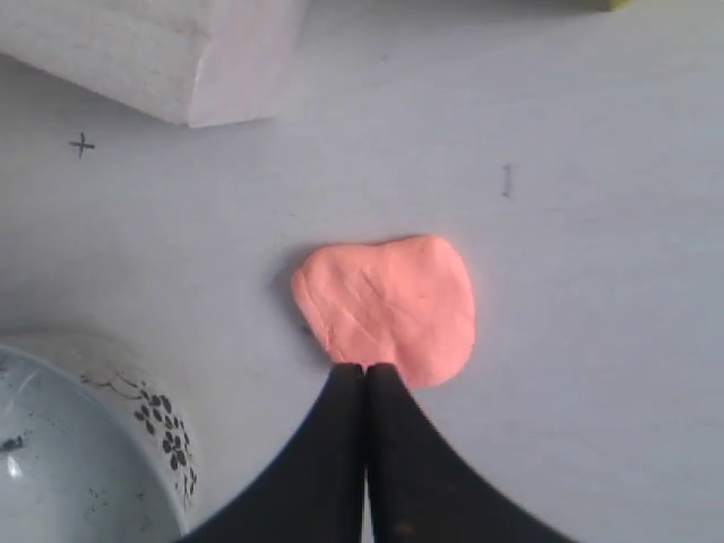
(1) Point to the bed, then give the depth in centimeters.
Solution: not in the image
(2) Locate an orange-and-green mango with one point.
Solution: not in view
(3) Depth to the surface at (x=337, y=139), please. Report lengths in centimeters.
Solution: 19.2 centimeters
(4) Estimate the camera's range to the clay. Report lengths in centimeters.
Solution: 18.9 centimeters
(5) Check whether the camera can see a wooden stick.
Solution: no
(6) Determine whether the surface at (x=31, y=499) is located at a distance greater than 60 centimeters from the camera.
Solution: no
